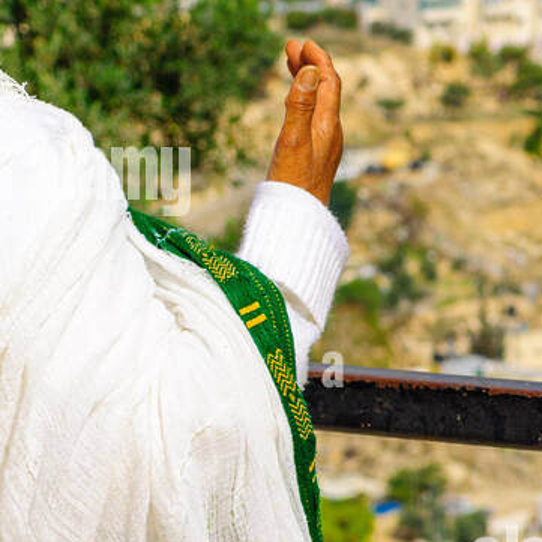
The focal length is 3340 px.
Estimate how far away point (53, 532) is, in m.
2.436
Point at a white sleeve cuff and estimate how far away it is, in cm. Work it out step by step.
Pixel: (295, 246)
Opposite edges: (266, 182), (325, 325)
Apparent span = sqrt((325 - 266)^2 + (325 - 182)^2) = 155 px
Real span ≈ 12.3 cm
Distance from the camera = focal length * real span / apparent span = 3340 * 12.3 / 155 = 265.0 cm
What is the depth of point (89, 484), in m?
2.430
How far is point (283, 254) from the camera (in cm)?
267.6
